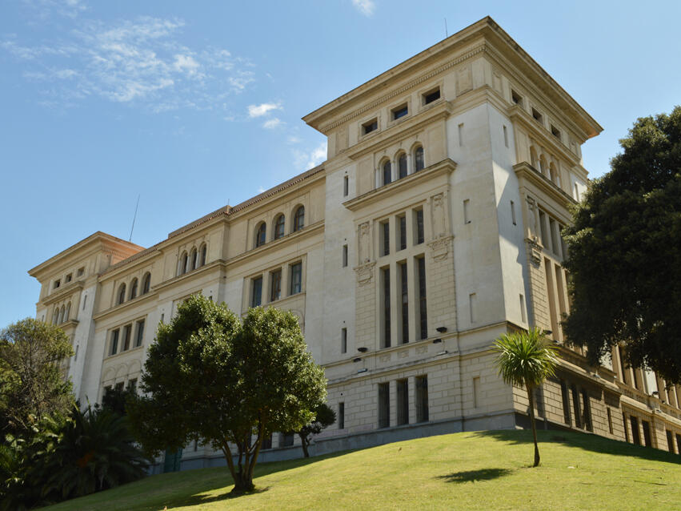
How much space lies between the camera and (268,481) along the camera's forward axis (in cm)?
2295

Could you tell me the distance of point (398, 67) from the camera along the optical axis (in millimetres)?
37397

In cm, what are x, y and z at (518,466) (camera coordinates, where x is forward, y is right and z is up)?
(1802, 489, -578)

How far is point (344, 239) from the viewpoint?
37.0 meters

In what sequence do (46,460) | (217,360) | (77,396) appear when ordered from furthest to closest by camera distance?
1. (77,396)
2. (46,460)
3. (217,360)

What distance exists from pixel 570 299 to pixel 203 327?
20531 millimetres

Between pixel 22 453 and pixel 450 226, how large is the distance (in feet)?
78.4

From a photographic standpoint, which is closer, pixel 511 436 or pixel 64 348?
pixel 511 436

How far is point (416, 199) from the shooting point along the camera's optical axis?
1340 inches

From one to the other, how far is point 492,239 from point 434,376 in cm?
680

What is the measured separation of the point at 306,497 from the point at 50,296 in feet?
168

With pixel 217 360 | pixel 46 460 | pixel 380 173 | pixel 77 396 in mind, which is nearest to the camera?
pixel 217 360

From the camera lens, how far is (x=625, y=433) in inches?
1361

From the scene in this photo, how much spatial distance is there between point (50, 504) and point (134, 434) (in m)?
12.1

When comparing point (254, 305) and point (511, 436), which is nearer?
point (511, 436)

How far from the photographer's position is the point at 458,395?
2856cm

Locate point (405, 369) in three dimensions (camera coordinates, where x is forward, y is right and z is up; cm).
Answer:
(3076, 304, -536)

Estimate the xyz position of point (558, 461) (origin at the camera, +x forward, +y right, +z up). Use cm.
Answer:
(1853, 613, -580)

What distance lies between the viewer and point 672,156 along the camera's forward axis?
2732 cm

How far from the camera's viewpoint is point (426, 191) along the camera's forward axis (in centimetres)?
3377

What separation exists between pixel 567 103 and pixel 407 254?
15905 millimetres

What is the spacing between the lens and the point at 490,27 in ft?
113

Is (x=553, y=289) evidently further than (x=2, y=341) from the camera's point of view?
No
